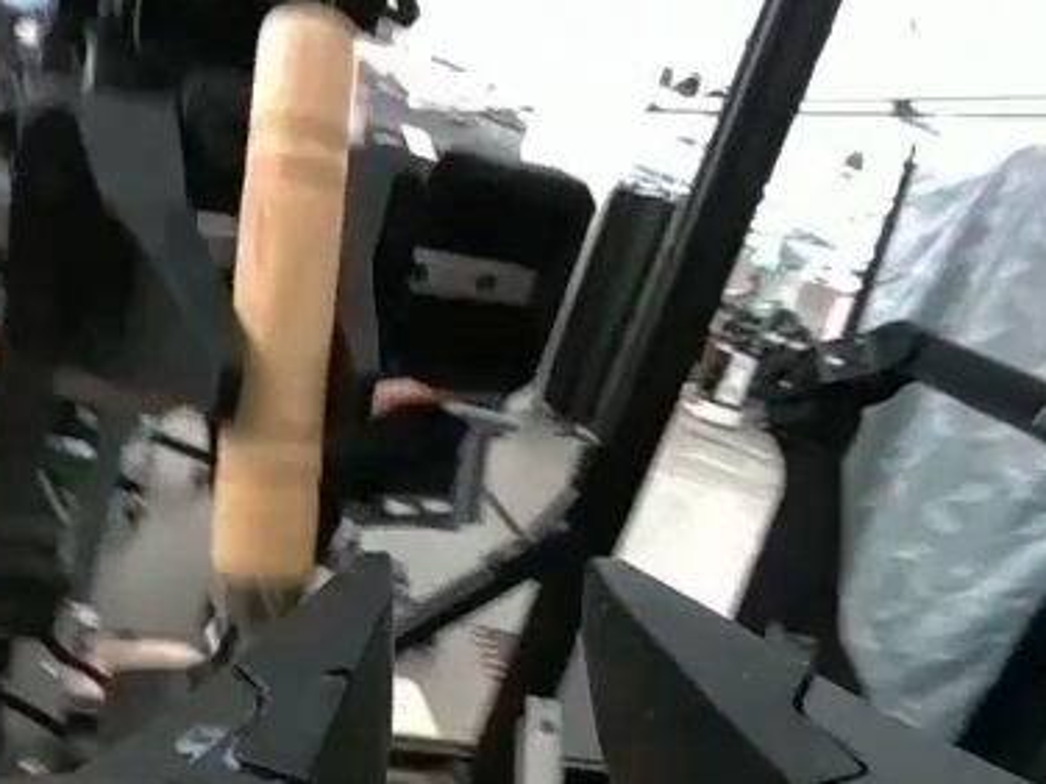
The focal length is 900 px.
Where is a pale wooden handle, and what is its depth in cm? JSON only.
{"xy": [293, 187], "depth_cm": 15.1}
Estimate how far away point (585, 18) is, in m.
4.419
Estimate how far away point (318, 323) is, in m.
0.155
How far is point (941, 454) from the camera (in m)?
1.859
